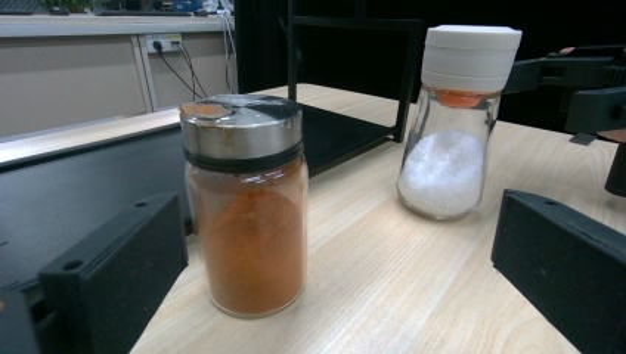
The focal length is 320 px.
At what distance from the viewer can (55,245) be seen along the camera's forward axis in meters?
0.21

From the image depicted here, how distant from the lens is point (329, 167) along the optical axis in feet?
1.08

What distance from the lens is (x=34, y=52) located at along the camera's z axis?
1.20 meters

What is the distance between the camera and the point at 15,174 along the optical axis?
30.2cm

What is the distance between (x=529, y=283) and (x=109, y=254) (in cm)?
9.5

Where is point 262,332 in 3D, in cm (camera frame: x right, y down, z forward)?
(-2.6, 7.9, 16.3)

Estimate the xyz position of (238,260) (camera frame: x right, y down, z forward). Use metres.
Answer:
(-0.035, 0.039, 0.149)

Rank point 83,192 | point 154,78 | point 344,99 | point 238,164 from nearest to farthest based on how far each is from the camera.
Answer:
point 238,164
point 83,192
point 344,99
point 154,78

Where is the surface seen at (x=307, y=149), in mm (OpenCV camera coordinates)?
(-6, -31, 356)

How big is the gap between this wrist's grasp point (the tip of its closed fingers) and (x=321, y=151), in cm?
24.1

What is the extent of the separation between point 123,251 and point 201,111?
9.4 centimetres

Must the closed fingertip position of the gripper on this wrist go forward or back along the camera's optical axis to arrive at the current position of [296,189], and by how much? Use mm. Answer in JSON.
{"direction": "forward", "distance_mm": 36}

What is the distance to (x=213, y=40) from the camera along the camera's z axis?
171.1cm

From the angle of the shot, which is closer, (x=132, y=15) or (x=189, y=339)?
(x=189, y=339)

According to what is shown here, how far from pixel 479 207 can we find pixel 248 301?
0.21m

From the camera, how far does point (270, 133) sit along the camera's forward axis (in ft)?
0.43

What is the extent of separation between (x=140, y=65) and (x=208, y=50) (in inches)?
14.47

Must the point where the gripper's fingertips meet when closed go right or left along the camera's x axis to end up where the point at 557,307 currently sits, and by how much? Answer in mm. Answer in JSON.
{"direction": "right", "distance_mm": 46}

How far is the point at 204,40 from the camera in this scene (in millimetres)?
1675

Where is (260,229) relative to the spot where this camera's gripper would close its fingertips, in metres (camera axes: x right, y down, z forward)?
(-0.033, 0.016, 0.031)

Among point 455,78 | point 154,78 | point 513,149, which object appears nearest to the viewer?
point 455,78

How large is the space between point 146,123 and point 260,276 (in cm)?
39.5

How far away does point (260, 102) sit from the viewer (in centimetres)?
15.7

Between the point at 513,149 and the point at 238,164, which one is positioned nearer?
the point at 238,164

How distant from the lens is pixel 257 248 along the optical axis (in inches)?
5.81

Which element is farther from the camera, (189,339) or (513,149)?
(513,149)

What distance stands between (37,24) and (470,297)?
5.231 feet
